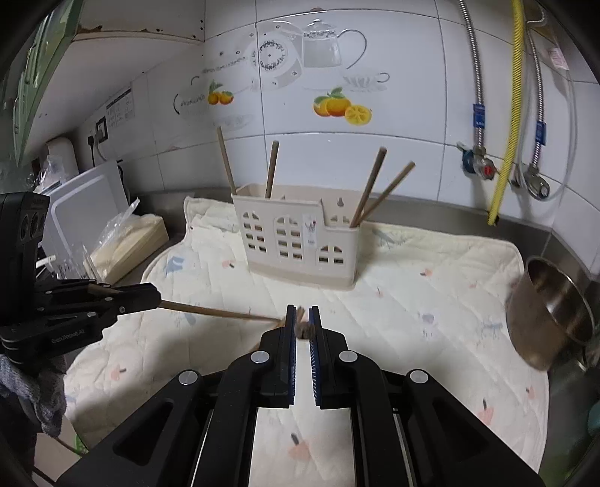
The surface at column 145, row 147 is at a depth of 485 millimeters.
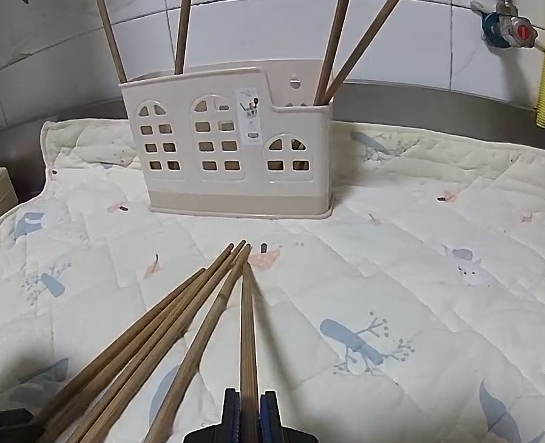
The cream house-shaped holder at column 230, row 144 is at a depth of 328 millimeters.
